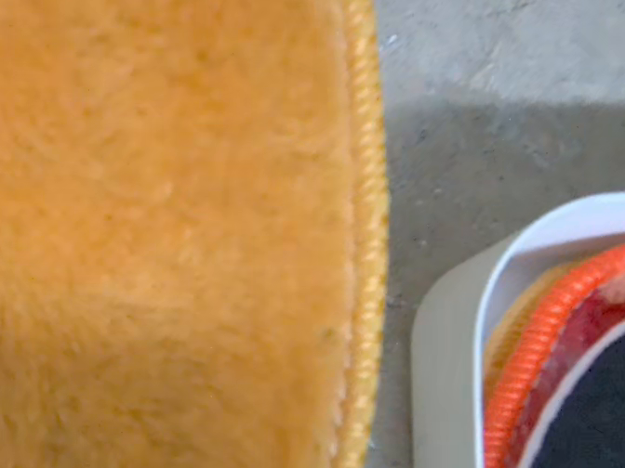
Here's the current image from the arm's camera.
What's nearer the camera in this picture, point [256, 357] or the box at [449, 464]?
(A) point [256, 357]
(B) the box at [449, 464]
Answer: A
Estimate the distance that separates the box at [449, 464] and point [256, 357].
(A) 15 centimetres
(B) 7 centimetres
(C) 59 centimetres
(D) 30 centimetres
Answer: B
What is the true 3D distance from point [615, 464] to point [130, 254]?
(A) 11 centimetres
(B) 4 centimetres
(C) 18 centimetres
(D) 7 centimetres
Answer: A
Looking at this photo, what's the depth of point [542, 415]?
(A) 31 centimetres
(B) 7 centimetres
(C) 14 centimetres
Answer: C
Say the depth of point [615, 464].
(A) 8 centimetres
(B) 5 centimetres
(C) 15 centimetres
Answer: C
Estimate the distance from the camera to point [67, 275].
(A) 1 centimetre
(B) 4 centimetres
(C) 2 centimetres
(D) 8 centimetres
Answer: D
I'd like to know the distance between point [542, 415] and point [67, 275].
(A) 1 centimetre
(B) 5 centimetres
(C) 2 centimetres
(D) 10 centimetres
Answer: D
